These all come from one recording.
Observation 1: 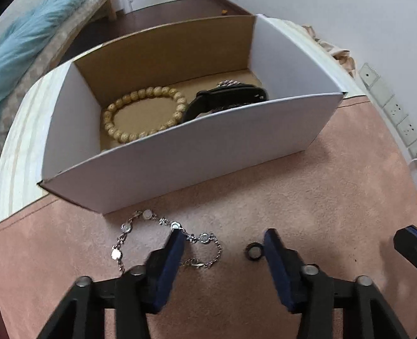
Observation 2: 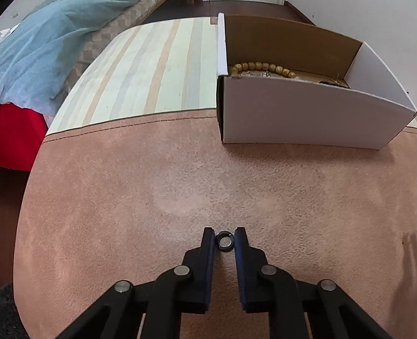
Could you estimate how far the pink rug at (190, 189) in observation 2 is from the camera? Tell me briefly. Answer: Close to 14.6 cm.
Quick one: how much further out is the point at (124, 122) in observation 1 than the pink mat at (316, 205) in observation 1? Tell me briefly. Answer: 3.8 cm.
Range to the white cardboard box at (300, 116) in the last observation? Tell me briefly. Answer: About 12.3 cm.
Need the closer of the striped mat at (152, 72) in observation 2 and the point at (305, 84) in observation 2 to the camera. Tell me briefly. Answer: The point at (305, 84) in observation 2 is closer.
